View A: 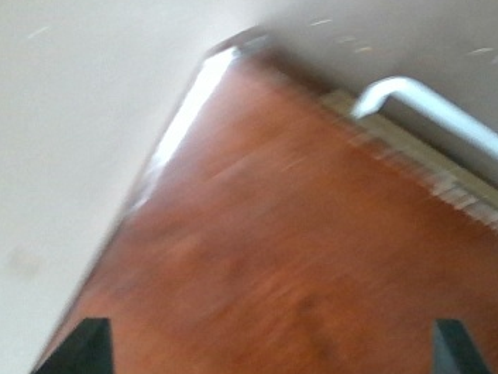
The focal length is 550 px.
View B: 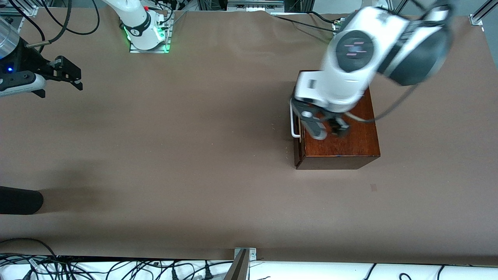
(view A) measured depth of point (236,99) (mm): 287
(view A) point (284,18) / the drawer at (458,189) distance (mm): 244
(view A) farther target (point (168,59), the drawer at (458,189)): point (168,59)
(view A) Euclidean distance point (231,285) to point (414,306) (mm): 106
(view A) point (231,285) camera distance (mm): 322
